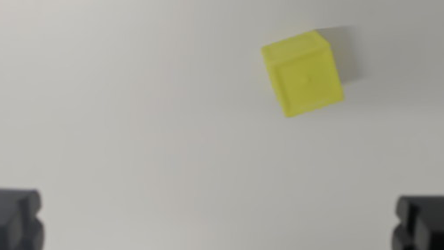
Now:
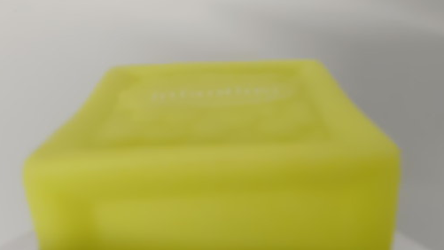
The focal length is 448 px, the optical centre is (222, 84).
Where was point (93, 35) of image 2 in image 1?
[228, 69]
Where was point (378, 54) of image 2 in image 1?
[379, 33]
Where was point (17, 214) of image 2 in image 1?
[210, 174]
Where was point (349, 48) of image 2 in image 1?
[363, 35]
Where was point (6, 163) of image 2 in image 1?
[199, 148]
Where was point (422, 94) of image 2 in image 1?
[409, 46]
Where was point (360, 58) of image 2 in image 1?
[370, 38]
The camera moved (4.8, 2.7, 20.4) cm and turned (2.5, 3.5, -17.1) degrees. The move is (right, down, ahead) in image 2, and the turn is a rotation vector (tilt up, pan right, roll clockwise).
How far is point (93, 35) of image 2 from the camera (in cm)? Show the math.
Same point in image 1: (228, 69)
Lens distortion: small
Without the rotation = (228, 69) rotated by (-2.5, -3.5, 17.1) degrees = (202, 87)
Disparity in x = 202 − 93 = 109 px
Pixels from centre = 202 − 222 = -20 px
Depth = (focal length × move right − pixels from centre × move ahead) ÷ disparity = (448 × 4.8 − (-20) × 20.4) ÷ 109 = (2150.4 − (-408)) ÷ 109 = 2558.4 ÷ 109 = 23.5 cm
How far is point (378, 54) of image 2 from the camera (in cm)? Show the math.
Same point in image 1: (379, 33)
Lens distortion: small
Without the rotation = (379, 33) rotated by (-2.5, -3.5, 17.1) degrees = (354, 97)
Disparity in y = 97 − 54 = 43 px
Pixels from centre = 97 − 84 = 13 px
Depth = (focal length × move down − pixels from centre × move ahead) ÷ disparity = (448 × 2.7 − 13 × 20.4) ÷ 43 = (1209.6 − 265.2) ÷ 43 = 944.4 ÷ 43 = 22.0 cm
